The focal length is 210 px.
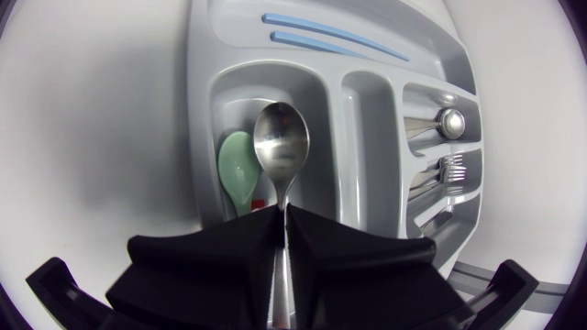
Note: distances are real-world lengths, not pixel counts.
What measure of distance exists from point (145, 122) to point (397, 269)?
0.13m

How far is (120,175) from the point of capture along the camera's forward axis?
9.3cm

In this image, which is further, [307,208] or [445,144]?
[445,144]

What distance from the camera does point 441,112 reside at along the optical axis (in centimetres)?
22.1

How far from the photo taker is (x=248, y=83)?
10.9 cm

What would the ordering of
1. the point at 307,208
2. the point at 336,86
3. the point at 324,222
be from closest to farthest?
the point at 324,222 < the point at 336,86 < the point at 307,208

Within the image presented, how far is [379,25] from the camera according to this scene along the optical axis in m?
0.17

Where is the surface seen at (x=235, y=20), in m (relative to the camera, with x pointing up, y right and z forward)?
(0.091, -0.034, 0.118)

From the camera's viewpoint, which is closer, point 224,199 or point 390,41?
point 224,199

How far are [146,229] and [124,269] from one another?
0.122ft

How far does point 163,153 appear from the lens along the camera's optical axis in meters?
0.10

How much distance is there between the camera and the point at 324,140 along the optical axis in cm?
10.8

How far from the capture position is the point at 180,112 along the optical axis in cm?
10.8

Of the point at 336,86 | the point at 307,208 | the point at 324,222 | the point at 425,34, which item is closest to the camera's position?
the point at 324,222

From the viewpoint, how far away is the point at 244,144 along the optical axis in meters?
0.11

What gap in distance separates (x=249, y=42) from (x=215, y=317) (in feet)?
0.46

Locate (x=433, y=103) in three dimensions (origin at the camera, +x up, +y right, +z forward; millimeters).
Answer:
(65, 186, 209)

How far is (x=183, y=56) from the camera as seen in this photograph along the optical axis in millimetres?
107

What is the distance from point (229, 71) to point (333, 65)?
5.3cm

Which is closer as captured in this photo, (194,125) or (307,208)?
(194,125)

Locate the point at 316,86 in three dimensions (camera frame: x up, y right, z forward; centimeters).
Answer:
(3.5, 1.7, 10.4)

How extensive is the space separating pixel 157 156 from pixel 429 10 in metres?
0.48

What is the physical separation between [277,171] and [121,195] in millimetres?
94
